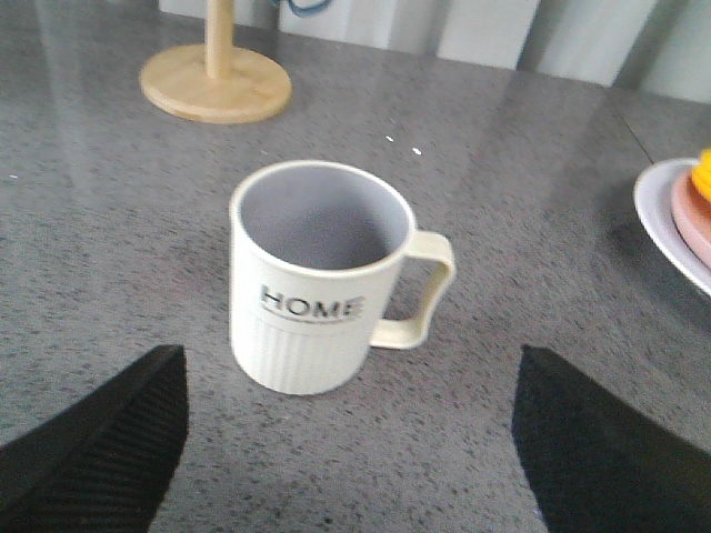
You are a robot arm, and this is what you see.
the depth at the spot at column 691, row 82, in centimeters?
65.7 centimeters
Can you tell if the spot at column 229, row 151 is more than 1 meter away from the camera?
nope
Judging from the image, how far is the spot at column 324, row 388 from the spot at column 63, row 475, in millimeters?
219 millimeters
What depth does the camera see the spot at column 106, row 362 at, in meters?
0.283 meters
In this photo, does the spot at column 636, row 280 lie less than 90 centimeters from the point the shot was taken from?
yep
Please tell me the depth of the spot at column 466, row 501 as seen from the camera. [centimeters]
26.1 centimeters
